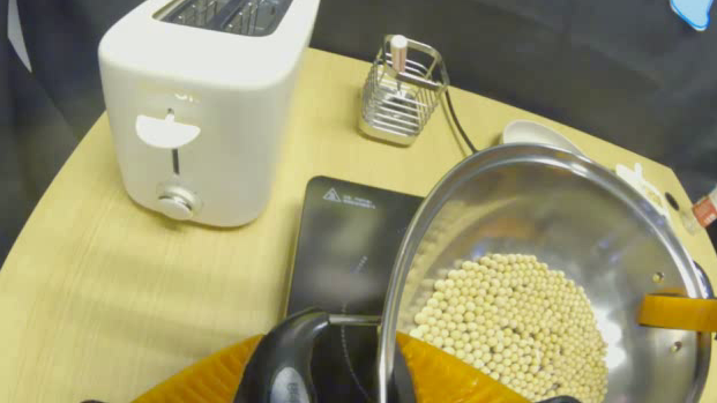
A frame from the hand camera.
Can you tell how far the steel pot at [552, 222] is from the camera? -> 24.9 cm
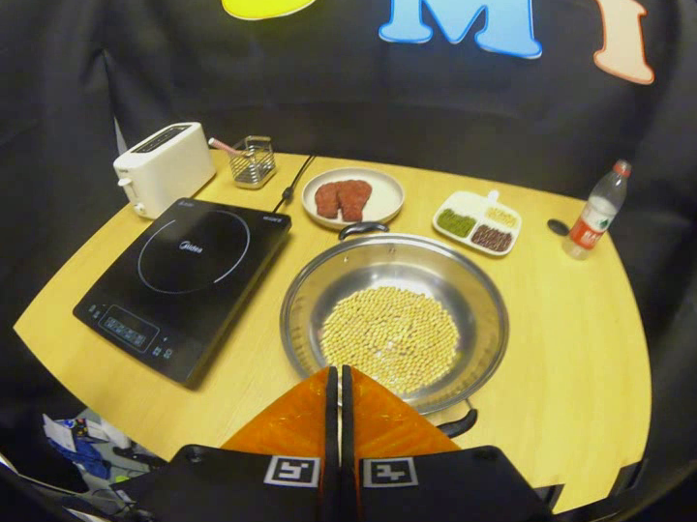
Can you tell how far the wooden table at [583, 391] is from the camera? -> 30.3 cm
